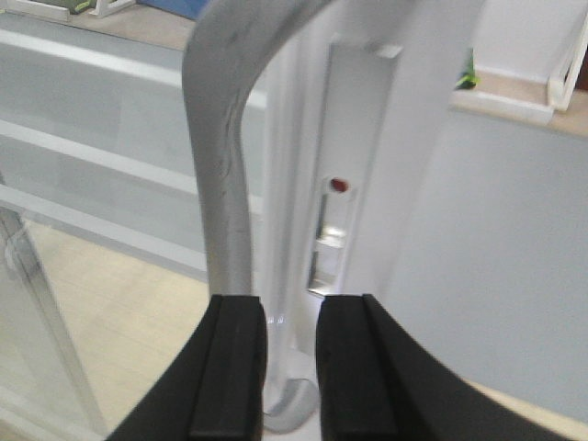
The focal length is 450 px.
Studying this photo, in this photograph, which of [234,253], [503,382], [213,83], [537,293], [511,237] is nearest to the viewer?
[213,83]

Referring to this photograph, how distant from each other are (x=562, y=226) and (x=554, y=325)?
1.645ft

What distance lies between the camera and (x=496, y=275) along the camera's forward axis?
1.478m

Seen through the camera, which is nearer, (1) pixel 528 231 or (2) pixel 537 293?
(2) pixel 537 293

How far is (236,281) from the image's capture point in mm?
255

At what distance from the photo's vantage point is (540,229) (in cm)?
167.3

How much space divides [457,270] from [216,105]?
1410 mm

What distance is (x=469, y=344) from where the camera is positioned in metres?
1.267

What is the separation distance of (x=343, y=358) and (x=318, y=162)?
0.157m

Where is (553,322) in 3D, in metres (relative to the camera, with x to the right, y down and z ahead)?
(0.758, 0.342, 1.353)

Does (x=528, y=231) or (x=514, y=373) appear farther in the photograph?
(x=528, y=231)

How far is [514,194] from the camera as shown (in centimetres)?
182.7

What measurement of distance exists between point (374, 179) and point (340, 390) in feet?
0.537

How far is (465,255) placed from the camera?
1535 millimetres

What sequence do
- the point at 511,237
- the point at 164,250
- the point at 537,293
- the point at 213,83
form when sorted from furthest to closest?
1. the point at 511,237
2. the point at 537,293
3. the point at 164,250
4. the point at 213,83

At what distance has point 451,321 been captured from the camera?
1322 mm

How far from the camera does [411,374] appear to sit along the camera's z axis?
8.3cm

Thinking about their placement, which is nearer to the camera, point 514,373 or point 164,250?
point 164,250

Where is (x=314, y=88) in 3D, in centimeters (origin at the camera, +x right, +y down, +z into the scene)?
(0.9, -5.6, 21.8)

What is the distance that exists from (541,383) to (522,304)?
0.260m

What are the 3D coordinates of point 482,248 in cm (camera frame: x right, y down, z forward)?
(64.1, 14.4, 156.9)

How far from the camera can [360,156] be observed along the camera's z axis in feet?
0.763

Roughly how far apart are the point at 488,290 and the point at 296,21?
1421 millimetres
